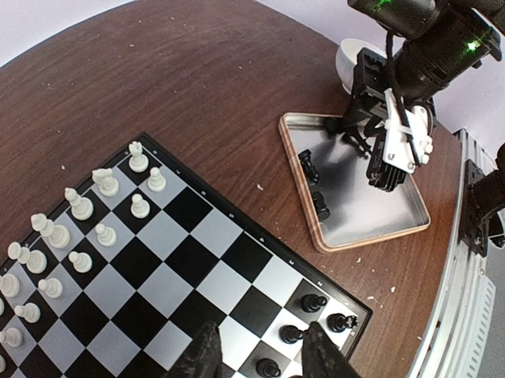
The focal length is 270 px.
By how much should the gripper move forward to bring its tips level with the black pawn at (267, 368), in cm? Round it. 4
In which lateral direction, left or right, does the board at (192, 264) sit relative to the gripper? left
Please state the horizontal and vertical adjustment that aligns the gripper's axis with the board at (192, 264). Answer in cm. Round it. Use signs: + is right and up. [-5, -4]
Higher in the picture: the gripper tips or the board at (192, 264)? the board at (192, 264)
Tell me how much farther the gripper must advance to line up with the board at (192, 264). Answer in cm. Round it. 10
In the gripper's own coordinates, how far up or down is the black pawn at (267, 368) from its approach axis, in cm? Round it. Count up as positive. -10
